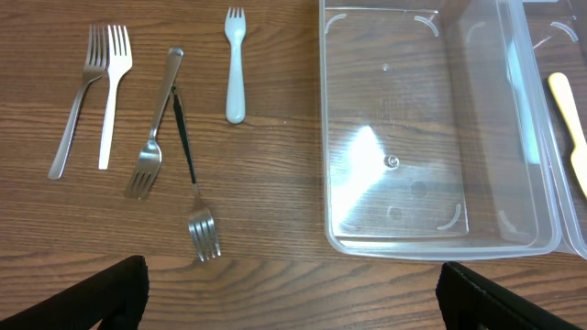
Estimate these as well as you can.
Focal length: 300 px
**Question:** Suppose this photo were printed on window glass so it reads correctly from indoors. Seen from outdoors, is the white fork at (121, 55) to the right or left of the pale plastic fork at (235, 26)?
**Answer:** right

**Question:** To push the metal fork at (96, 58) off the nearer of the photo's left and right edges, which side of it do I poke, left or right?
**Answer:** right

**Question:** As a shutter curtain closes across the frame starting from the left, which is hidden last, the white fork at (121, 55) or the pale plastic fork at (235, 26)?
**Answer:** the pale plastic fork

